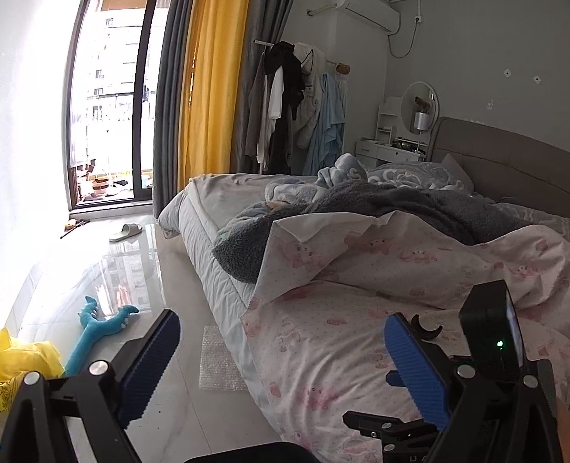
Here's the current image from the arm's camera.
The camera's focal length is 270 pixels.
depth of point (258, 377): 0.453 metres
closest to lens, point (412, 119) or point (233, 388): point (233, 388)
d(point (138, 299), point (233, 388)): 0.591 metres
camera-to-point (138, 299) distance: 0.996 metres
